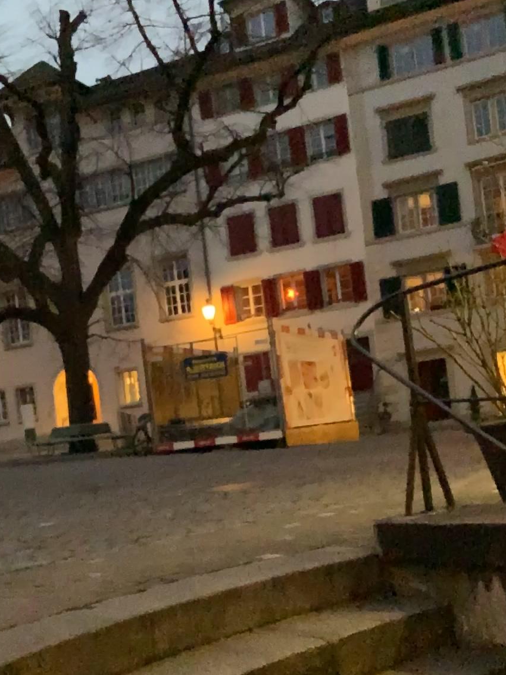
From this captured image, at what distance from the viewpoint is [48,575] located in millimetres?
3802

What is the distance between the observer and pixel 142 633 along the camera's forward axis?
2876mm

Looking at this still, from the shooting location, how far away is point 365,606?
344cm

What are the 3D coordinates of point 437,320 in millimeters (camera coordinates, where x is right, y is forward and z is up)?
(828, 4348, 72)

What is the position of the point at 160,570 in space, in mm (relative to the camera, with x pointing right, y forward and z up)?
(-372, 3774, -939)

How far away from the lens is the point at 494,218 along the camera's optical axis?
4195 millimetres

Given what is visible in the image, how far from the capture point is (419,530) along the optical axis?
3.35 metres

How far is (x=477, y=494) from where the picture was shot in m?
3.81

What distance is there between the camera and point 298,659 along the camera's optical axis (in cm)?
291

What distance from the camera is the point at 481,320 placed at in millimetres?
4130

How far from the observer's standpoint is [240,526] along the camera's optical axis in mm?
4683
